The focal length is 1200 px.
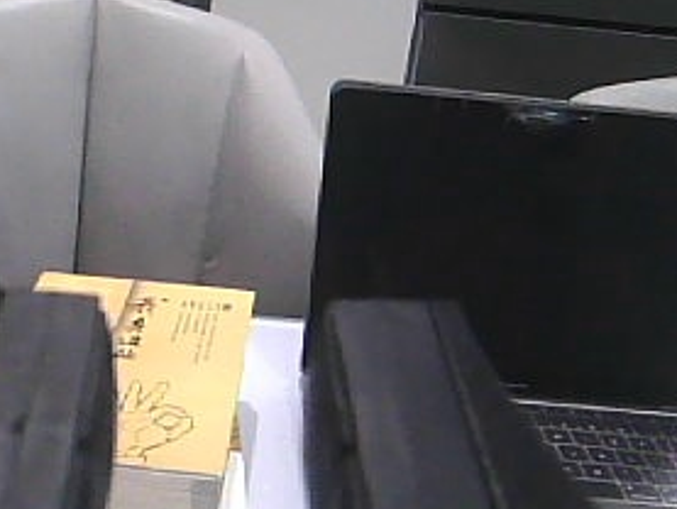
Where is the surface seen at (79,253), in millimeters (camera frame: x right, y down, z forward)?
(-255, 0, 1172)

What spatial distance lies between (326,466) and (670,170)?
0.781 meters

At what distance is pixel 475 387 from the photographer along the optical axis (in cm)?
10.6

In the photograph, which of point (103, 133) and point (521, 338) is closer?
point (521, 338)

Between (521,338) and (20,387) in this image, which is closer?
(20,387)

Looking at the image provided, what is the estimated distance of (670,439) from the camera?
847 mm

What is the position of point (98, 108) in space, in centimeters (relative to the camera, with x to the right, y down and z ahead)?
(-23.4, -14.1, 115.4)

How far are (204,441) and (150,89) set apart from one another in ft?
1.903

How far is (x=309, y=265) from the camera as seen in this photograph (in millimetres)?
1094

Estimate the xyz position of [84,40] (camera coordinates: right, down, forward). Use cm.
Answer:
(-24.9, -20.8, 114.9)

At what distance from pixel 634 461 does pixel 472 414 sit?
0.742 meters

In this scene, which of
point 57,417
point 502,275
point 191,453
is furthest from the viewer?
point 502,275

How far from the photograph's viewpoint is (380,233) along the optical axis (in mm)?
830

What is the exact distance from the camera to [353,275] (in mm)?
835

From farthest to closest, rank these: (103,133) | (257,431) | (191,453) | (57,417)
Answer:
(103,133)
(257,431)
(191,453)
(57,417)

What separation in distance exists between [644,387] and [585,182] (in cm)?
15.3

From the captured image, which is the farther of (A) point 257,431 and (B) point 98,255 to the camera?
(B) point 98,255

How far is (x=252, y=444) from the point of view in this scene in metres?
0.780

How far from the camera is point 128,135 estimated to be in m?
1.153

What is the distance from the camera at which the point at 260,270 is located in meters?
1.130

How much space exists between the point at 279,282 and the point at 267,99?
17.9cm

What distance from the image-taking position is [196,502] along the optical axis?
629 mm
